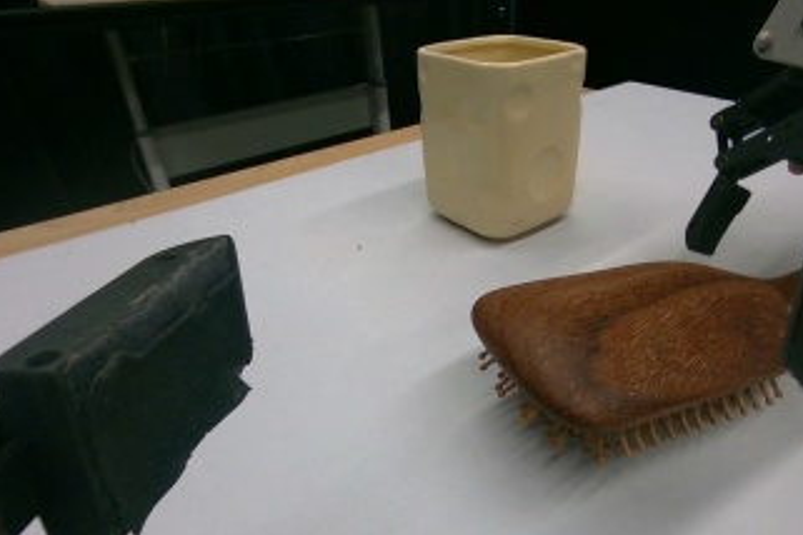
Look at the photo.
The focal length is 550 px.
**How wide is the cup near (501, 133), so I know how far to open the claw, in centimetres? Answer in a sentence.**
To grasp the cup near (501, 133), the gripper must open about 9.7 centimetres.

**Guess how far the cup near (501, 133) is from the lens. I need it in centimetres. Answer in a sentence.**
The cup near (501, 133) has a depth from the camera of 30.1 centimetres.

